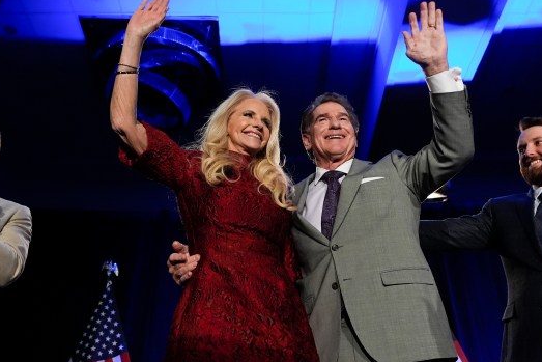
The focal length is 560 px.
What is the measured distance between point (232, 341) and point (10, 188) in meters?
5.88

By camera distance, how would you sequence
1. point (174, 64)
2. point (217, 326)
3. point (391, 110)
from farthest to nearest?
point (391, 110) → point (174, 64) → point (217, 326)

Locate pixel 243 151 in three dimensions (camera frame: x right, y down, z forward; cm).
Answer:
(-9, -9, 176)

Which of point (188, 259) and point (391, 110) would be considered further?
point (391, 110)

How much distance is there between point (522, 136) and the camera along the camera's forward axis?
2.39m

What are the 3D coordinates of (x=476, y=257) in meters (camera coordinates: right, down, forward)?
(2.14, 0.81, 5.84)

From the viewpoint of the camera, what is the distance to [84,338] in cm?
448

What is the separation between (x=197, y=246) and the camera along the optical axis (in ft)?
4.95

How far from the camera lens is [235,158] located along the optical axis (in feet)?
5.52

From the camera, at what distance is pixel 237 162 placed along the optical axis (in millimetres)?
1647

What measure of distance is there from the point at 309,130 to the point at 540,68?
142 inches

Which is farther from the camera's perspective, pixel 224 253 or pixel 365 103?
pixel 365 103

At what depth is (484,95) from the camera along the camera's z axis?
17.2 feet

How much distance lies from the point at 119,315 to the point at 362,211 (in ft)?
11.7

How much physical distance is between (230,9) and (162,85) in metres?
0.78

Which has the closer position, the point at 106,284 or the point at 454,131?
the point at 454,131

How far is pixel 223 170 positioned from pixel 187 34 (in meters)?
3.08

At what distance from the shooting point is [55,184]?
6.39m

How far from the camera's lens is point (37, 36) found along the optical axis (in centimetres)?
458

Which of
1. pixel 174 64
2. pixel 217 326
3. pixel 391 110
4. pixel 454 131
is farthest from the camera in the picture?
pixel 391 110

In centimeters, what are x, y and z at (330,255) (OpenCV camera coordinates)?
(17, 22, 164)

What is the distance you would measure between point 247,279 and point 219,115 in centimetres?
66

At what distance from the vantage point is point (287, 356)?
1319 millimetres
